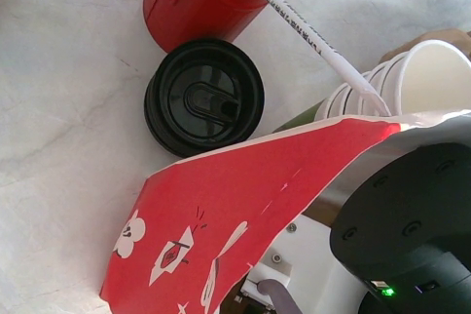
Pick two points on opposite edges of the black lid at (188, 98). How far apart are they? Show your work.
True size ~ 9.7 cm
Edge pixels: (144, 112), (260, 78)
Size in the image = sqrt((260 - 144)**2 + (112 - 78)**2) = 121 px
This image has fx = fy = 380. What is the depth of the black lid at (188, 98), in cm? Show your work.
Depth = focal length * true size / size in the image = 380 * 9.7 / 121 = 30.5 cm
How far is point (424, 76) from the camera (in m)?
0.256
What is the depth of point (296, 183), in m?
0.122
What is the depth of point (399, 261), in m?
0.115
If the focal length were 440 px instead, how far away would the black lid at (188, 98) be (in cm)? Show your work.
Depth = focal length * true size / size in the image = 440 * 9.7 / 121 = 35.3 cm
